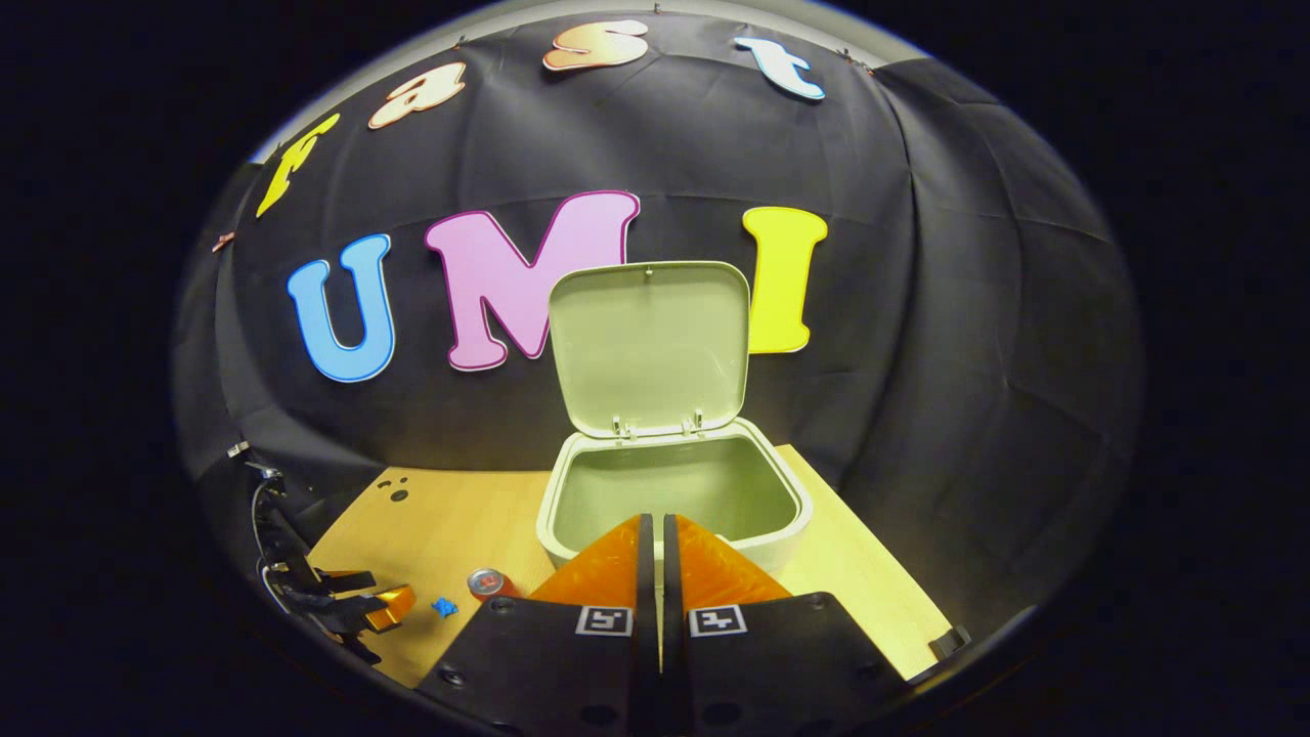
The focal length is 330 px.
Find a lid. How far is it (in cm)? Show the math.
Pixel: (648, 318)
Opposite edges: (554, 355), (747, 342)
Size in the image = √((747 − 554)² + (355 − 342)²) = 193 px
Actual size ≈ 19.1 cm
Depth = focal length × actual size ÷ size in the image = 330 × 19.1 ÷ 193 = 32.7 cm
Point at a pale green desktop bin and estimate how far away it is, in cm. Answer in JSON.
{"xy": [661, 453], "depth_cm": 36.7}
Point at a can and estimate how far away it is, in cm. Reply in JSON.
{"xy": [488, 584], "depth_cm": 29.0}
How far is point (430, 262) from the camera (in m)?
0.416
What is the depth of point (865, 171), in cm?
41.3
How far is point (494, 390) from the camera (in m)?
0.551
